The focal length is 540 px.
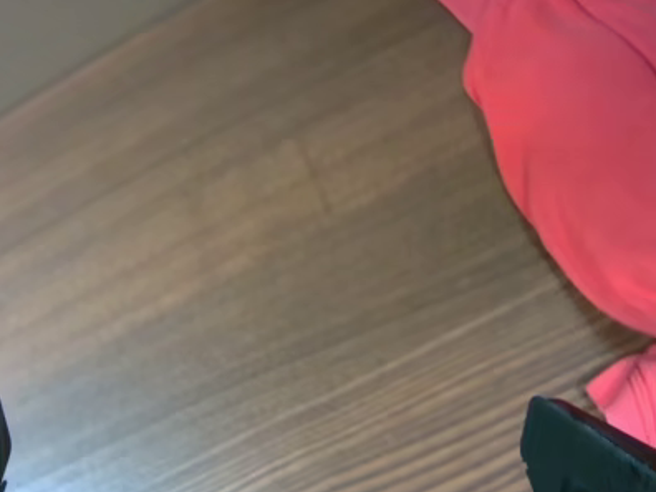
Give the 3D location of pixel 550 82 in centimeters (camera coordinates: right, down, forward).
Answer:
(16.1, -11.9, 40.1)

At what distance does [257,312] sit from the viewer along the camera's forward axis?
1.301 feet

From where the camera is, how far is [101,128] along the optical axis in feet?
1.823

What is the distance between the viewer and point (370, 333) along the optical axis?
1.199 feet

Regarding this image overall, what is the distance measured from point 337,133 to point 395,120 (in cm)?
5.0

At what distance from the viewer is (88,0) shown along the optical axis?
0.575 meters

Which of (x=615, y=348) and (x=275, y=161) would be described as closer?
(x=615, y=348)

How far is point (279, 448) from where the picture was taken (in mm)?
345

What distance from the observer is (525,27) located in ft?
1.447

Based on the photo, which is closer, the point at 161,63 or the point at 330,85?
the point at 330,85

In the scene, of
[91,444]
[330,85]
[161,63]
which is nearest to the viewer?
[91,444]

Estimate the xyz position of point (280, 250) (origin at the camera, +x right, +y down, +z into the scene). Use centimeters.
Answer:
(-3.7, 0.4, 41.7)

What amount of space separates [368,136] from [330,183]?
2.07 inches

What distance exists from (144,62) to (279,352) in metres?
0.399

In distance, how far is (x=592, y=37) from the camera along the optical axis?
405mm

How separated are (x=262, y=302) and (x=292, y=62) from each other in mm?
254

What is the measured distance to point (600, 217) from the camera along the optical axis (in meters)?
0.346

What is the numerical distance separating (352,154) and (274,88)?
12.4 centimetres

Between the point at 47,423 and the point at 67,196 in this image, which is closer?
the point at 47,423

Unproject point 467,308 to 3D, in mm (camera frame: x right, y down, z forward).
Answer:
(89, 40, 356)

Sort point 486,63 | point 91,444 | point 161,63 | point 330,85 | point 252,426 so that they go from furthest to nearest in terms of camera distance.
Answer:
1. point 161,63
2. point 330,85
3. point 486,63
4. point 91,444
5. point 252,426

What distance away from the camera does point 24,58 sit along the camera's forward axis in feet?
1.940

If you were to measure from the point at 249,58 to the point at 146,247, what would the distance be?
0.227 metres
